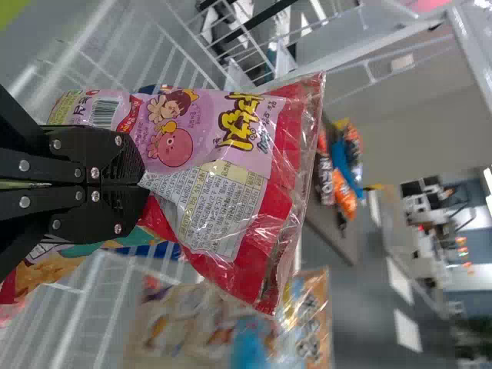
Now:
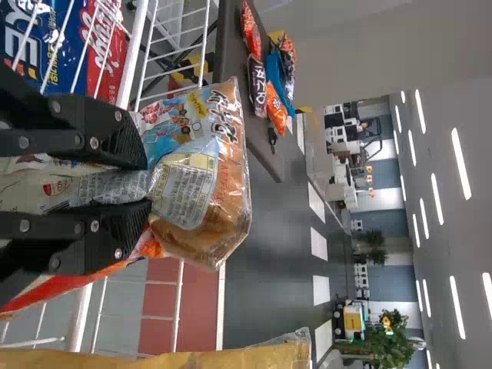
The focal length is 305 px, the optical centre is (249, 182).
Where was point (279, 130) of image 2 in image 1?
[348, 214]
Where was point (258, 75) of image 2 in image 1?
[324, 167]
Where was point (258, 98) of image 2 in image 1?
[325, 188]
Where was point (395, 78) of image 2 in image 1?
[473, 152]
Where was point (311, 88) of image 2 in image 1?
[380, 166]
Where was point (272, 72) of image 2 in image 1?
[338, 159]
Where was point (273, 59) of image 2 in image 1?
[338, 147]
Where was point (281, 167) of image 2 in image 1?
[353, 250]
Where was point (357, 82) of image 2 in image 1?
[429, 159]
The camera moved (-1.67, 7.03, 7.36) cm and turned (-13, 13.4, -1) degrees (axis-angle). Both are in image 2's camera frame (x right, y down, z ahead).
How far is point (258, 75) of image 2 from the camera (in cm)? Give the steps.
Match in image 1: (324, 167)
Lens distortion: small
With the camera's turn undone = (324, 167) rotated by (13, -13.4, 1) degrees = (253, 98)
Shift in y = 98 − 75 = 23 px
Pixels from centre = 98 − 182 = -84 px
Depth = (focal length × move down − pixels from centre × move ahead) / shift = (305 × 7.03 − (-84) × 7.36) / 23 = (2144.15 − (-618.24)) / 23 = 2762.39 / 23 = 120.1 cm
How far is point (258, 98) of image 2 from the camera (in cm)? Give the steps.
Match in image 1: (325, 188)
Lens distortion: small
With the camera's turn undone = (325, 188) rotated by (13, -13.4, 1) degrees = (253, 119)
Shift in y = 119 − 98 = 21 px
Pixels from centre = 119 − 182 = -63 px
Depth = (focal length × move down − pixels from centre × move ahead) / shift = (305 × 7.03 − (-63) × 7.36) / 21 = (2144.15 − (-463.68)) / 21 = 2607.83 / 21 = 124.2 cm
